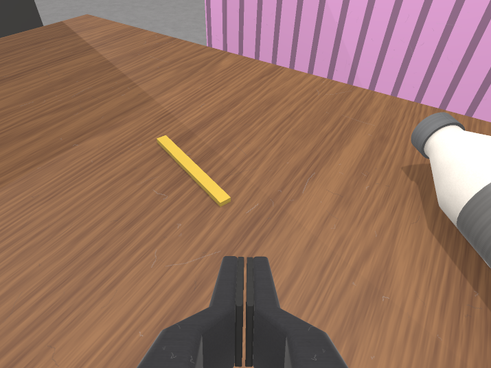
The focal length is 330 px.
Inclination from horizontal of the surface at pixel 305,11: 90 degrees
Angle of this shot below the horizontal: 42 degrees
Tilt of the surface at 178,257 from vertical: 90 degrees
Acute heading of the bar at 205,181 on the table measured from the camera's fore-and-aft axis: 40 degrees
